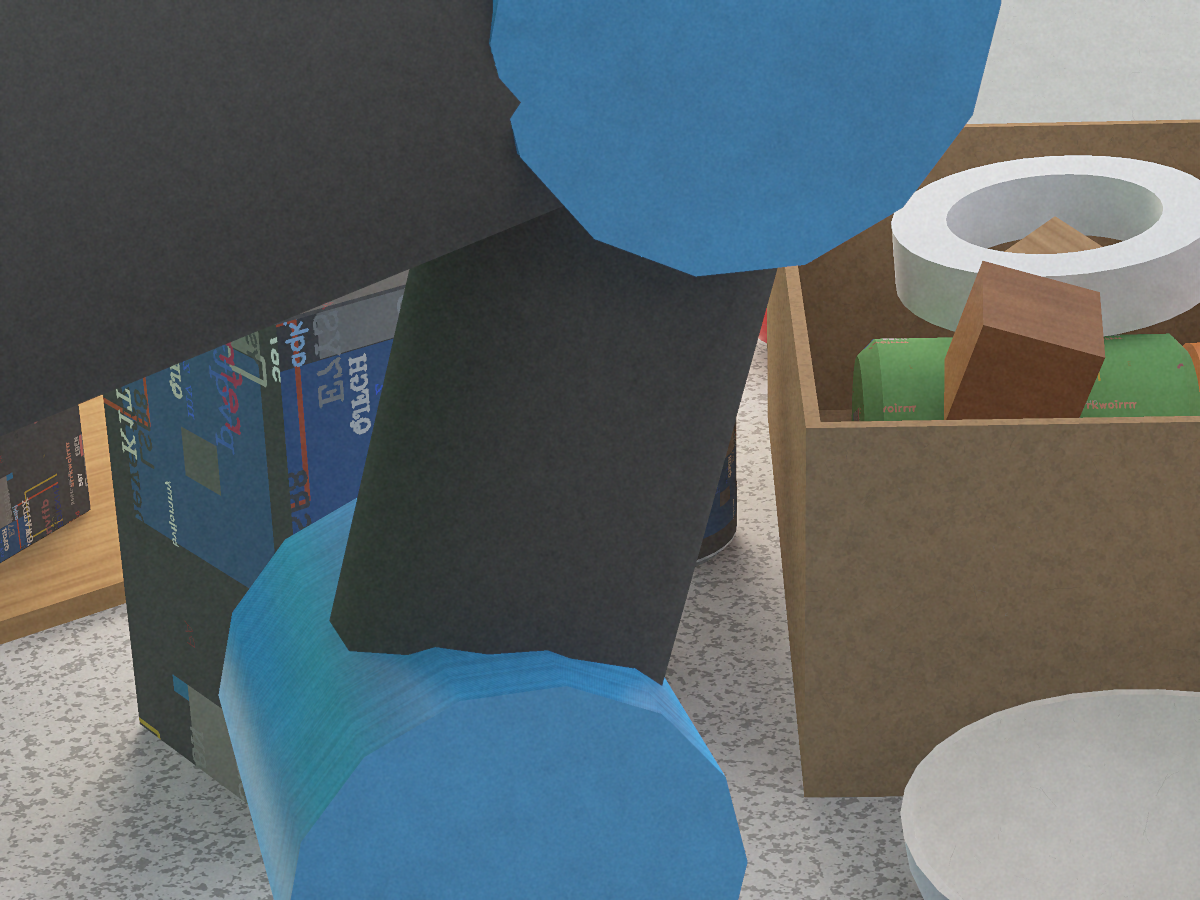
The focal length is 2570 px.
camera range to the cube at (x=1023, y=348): 80.2 centimeters
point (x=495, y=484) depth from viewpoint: 53.7 centimeters
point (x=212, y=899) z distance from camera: 72.8 centimeters
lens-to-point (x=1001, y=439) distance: 72.3 centimeters
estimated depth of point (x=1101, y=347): 80.5 centimeters
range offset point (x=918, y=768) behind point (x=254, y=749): 10.7 centimeters
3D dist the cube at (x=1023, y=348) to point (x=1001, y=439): 8.7 centimeters
